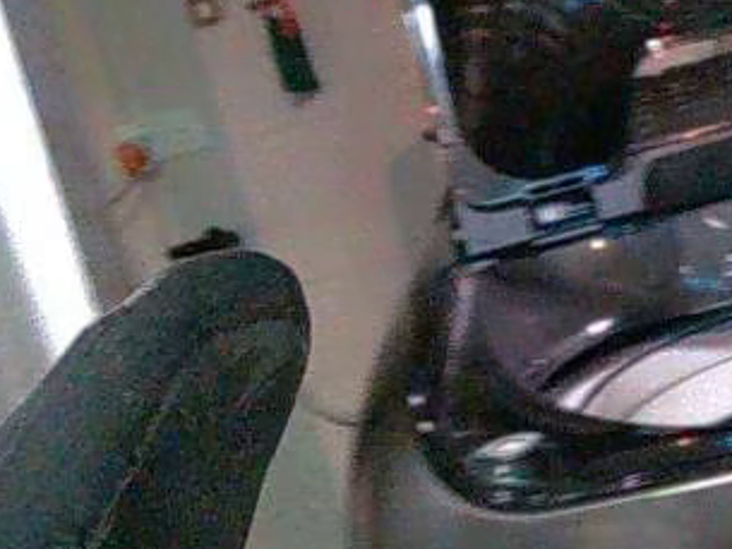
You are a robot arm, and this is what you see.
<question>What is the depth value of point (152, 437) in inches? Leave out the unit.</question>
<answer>2.9</answer>
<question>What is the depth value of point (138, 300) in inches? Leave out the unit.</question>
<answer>3.5</answer>
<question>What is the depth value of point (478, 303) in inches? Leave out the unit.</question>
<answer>24.4</answer>
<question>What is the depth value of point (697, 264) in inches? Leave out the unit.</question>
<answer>27.0</answer>
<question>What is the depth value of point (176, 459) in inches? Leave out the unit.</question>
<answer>3.1</answer>
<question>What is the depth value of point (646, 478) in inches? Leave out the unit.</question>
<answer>13.2</answer>
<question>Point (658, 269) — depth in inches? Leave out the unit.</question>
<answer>27.0</answer>
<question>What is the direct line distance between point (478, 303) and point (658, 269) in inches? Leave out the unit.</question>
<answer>6.1</answer>
